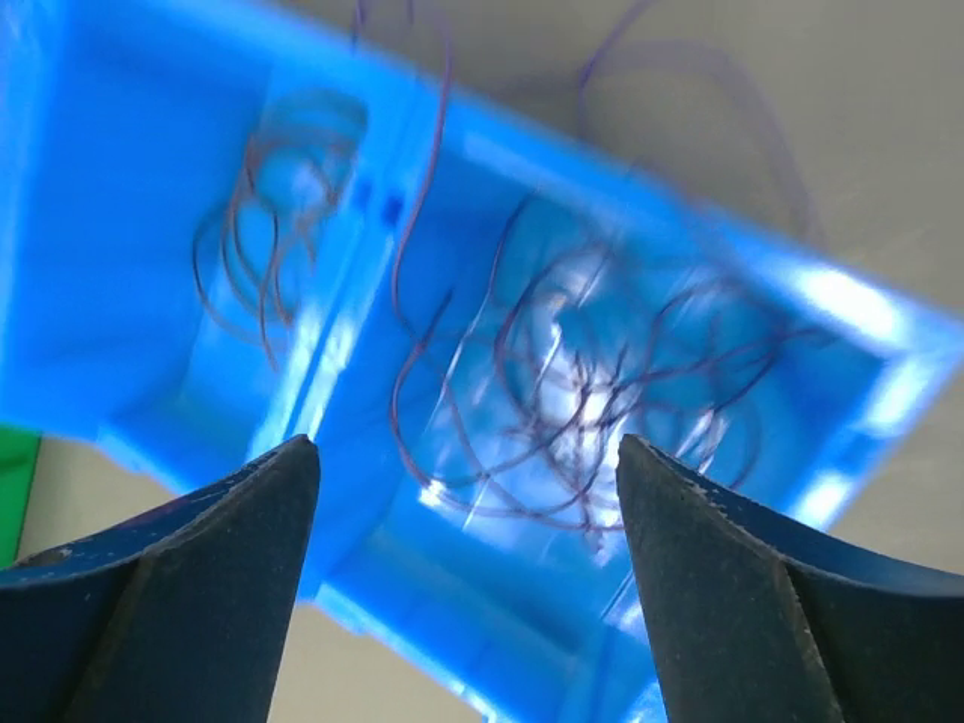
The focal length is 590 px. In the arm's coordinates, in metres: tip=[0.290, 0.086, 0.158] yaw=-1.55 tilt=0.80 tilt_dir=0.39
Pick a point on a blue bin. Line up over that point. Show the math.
Blue bin: pixel (136, 98)
Where the gripper would land: (573, 372)
Error right in the image ≈ -0.171 m
Error up in the image ≈ 0.117 m
Image right, in the arm's axes = (cos(yaw), sin(yaw)) = (cos(-1.55), sin(-1.55)) = (0.021, -1.000)
Image up, in the arm's axes = (-sin(yaw), cos(yaw)) = (1.000, 0.021)
Move = error right × image right + error up × image up = -0.171 × (0.021, -1.000) + 0.117 × (1.000, 0.021) = (0.113, 0.173) m
New position = tip + move = (0.290, 0.086) + (0.113, 0.173) = (0.403, 0.259) m
Length of the move = √(0.113² + 0.173²) = 0.207 m
Lined up before moving (within 0.02 m)? 0.207 ≥ 0.02, so no
